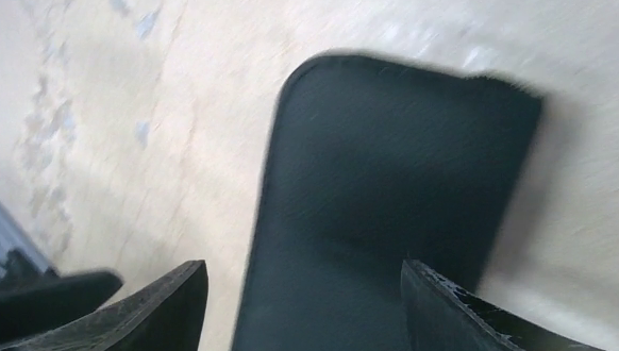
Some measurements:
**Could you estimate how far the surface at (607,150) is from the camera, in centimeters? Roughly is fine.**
15 centimeters

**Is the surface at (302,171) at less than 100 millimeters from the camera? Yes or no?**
No

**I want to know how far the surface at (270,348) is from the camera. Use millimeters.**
213 millimeters

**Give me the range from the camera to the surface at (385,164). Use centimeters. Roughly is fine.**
17 centimeters

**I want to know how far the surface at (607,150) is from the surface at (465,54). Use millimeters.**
59 millimeters

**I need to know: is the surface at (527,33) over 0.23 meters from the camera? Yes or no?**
No

